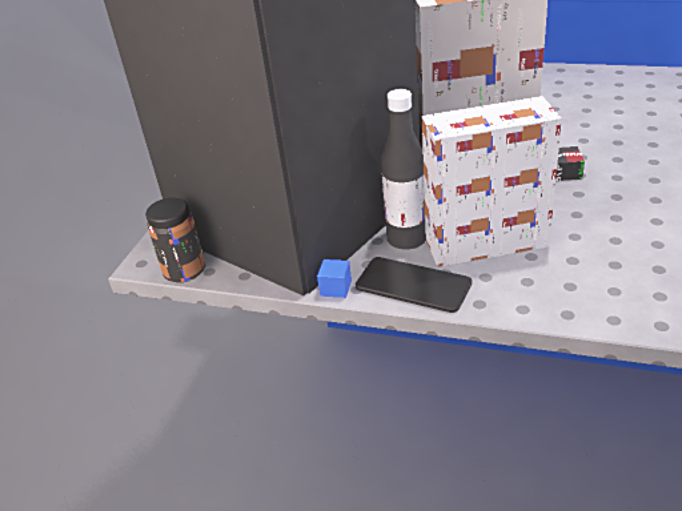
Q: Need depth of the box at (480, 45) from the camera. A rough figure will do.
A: ~112 centimetres
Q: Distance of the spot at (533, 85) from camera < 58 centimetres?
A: No
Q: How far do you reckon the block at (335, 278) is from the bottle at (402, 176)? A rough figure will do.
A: ~17 centimetres
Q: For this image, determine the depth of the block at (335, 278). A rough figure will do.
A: ~99 centimetres
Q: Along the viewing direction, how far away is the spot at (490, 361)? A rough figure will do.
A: ~204 centimetres
